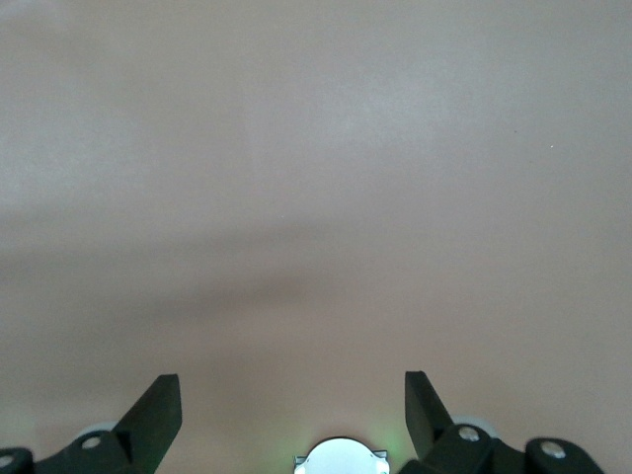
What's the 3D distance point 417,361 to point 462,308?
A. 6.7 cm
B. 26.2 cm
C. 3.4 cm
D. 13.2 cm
D.

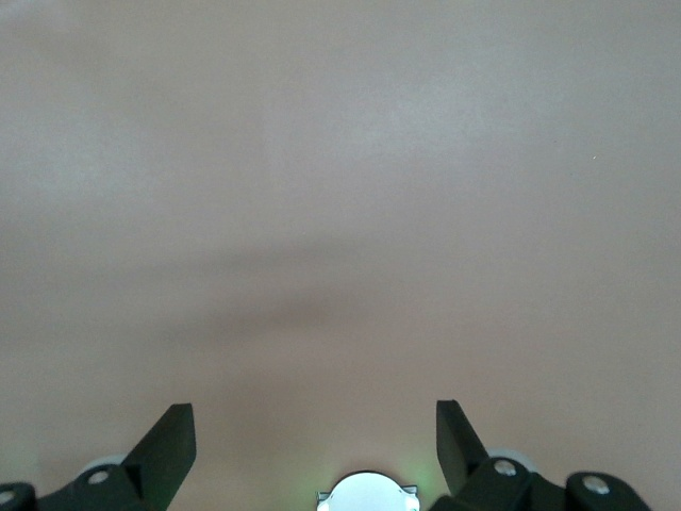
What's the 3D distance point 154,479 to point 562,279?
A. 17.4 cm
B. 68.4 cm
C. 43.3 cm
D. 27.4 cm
B.

